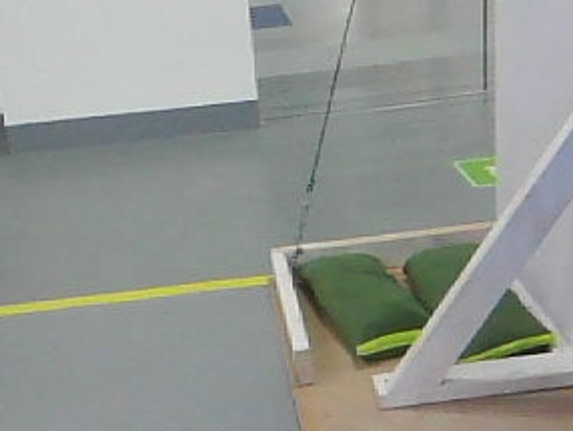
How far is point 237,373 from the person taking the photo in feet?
6.77

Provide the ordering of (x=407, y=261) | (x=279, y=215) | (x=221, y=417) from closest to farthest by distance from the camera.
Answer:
1. (x=221, y=417)
2. (x=407, y=261)
3. (x=279, y=215)

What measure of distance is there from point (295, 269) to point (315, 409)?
1.912 ft

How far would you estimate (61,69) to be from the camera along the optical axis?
3811 millimetres

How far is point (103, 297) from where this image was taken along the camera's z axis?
8.198 ft

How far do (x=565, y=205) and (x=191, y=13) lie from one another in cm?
234.6

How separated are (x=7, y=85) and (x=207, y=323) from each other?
1916mm

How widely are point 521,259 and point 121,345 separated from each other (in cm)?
94.9

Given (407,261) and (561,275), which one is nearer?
(561,275)

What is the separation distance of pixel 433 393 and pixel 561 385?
24.2 cm

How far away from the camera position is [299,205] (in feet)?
9.94

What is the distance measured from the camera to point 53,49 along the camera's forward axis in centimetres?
378.6

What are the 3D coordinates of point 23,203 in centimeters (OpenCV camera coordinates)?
(-88.3, -4.0, 329.1)

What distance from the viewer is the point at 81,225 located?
119.25 inches

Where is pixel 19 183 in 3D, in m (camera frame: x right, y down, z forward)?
(-0.956, -0.114, 3.513)

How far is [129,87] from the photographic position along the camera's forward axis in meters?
3.85

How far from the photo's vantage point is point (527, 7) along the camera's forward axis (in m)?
2.01

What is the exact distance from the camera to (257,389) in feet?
6.54

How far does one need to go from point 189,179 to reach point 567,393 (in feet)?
5.88

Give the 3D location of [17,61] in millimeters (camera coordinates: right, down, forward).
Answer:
(-1032, -590, 3786)

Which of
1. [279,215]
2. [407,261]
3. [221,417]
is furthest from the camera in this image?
[279,215]

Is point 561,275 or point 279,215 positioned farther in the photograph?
point 279,215

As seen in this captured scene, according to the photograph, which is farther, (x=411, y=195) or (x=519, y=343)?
(x=411, y=195)
